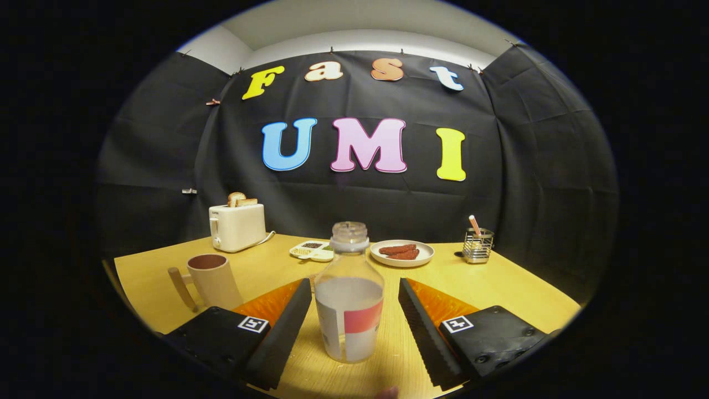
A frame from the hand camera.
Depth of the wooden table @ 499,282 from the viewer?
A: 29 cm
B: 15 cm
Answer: A
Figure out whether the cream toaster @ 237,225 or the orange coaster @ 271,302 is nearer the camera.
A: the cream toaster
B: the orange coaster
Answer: B
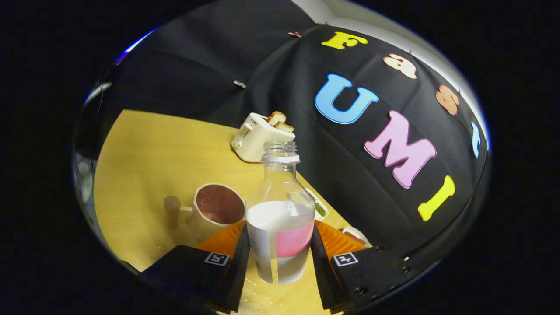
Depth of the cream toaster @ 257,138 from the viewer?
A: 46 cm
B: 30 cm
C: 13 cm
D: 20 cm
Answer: A
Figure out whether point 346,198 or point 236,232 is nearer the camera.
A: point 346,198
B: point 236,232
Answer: B
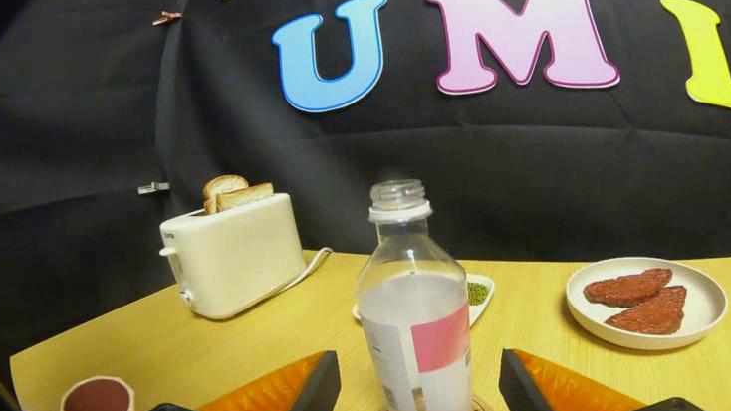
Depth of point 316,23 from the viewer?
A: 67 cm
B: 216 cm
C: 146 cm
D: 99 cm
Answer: A
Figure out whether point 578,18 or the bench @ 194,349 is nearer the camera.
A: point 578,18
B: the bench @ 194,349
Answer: B
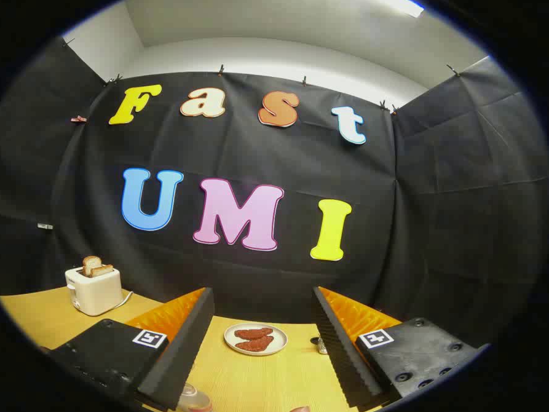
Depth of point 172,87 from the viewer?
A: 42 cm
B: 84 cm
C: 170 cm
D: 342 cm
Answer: B
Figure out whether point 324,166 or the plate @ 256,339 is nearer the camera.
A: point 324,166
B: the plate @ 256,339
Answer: B
